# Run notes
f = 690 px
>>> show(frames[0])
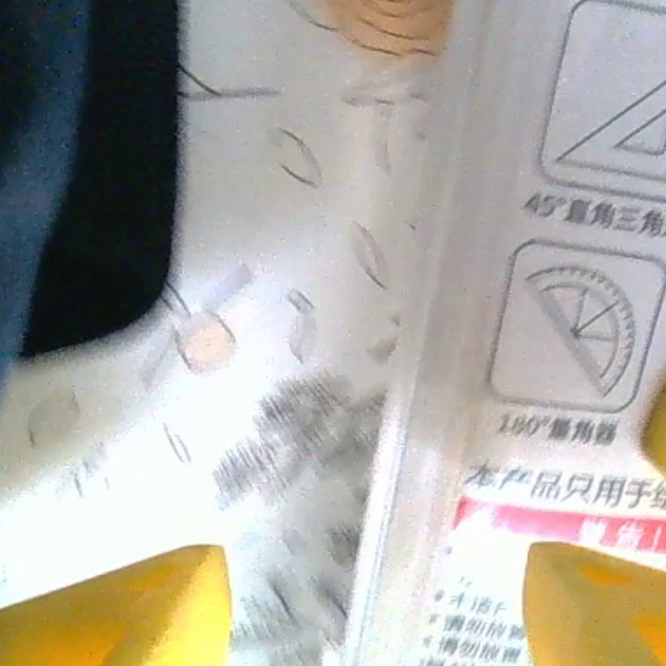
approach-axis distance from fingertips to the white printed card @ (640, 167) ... 0.028 m
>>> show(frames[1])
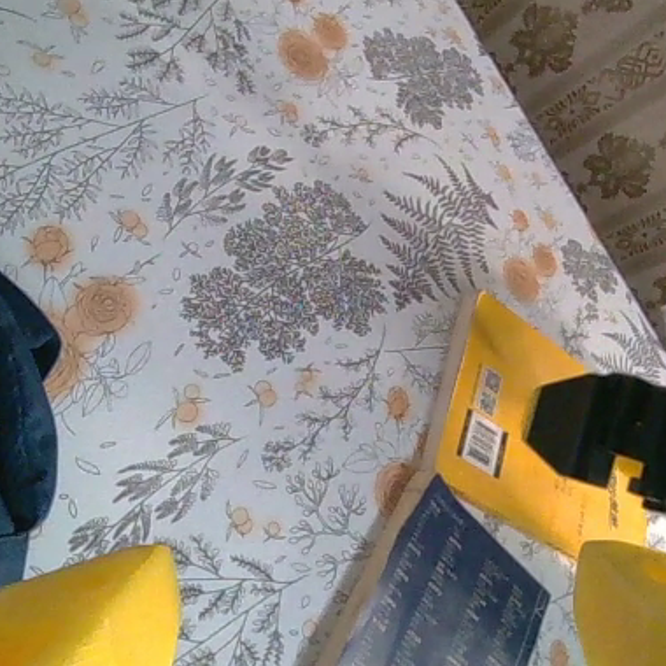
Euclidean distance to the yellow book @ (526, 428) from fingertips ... 0.329 m
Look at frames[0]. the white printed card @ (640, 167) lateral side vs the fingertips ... right
